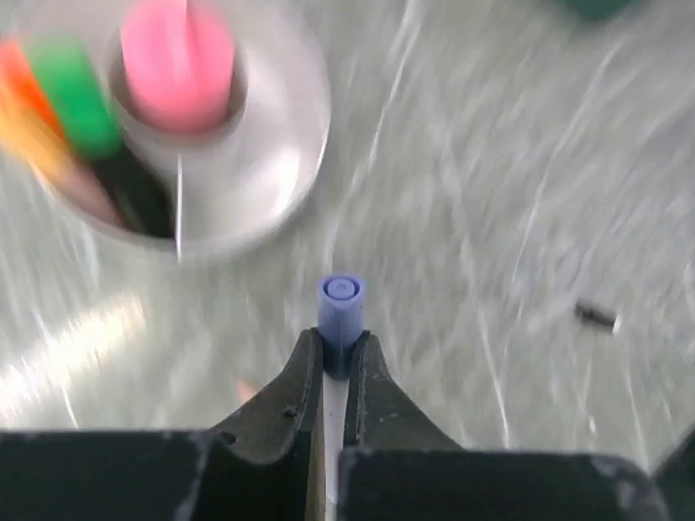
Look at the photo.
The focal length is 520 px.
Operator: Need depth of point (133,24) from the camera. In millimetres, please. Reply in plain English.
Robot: Relative to the camera, point (133,24) sits at a depth of 202mm.
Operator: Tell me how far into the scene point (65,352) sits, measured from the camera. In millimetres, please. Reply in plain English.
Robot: Looking through the camera, point (65,352) is about 320mm away.
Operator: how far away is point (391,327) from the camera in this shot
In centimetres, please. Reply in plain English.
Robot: Point (391,327) has a depth from the camera of 38cm.
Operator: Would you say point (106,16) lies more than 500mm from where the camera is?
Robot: Nope
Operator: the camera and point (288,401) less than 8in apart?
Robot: Yep
